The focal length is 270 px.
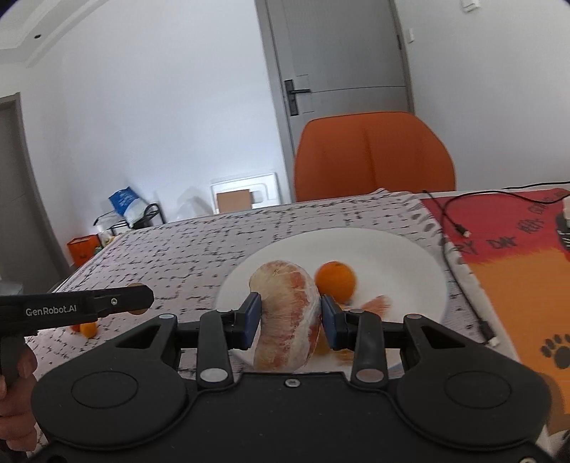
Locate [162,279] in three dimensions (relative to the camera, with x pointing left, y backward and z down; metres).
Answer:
(0.181, -0.337, 0.062)

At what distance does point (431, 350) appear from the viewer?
0.205 feet

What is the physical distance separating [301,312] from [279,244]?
0.616 feet

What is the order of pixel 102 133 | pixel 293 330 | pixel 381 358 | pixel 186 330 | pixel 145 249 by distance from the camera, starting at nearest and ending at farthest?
1. pixel 381 358
2. pixel 186 330
3. pixel 293 330
4. pixel 145 249
5. pixel 102 133

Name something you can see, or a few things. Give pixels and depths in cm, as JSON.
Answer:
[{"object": "white plate", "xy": [410, 256], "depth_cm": 24.6}, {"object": "orange", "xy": [336, 280], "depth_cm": 23.2}, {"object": "peeled pomelo chunk", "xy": [287, 313], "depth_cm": 12.2}]

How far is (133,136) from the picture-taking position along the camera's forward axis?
1.645 metres

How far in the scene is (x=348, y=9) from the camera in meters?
1.187

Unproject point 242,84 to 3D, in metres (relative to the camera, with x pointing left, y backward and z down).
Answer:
(0.314, -1.469, -0.954)

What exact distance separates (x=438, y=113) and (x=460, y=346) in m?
1.461

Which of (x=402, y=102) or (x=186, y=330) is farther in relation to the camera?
(x=402, y=102)

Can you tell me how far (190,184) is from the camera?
1.796m

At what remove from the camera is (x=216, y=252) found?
1.279ft

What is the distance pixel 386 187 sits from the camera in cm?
74.2

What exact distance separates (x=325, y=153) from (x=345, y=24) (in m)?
1.229

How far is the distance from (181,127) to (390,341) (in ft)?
6.201

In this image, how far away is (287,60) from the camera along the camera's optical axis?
1.377 m

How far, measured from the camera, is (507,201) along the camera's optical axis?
1.276 feet

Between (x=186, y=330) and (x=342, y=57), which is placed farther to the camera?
(x=342, y=57)
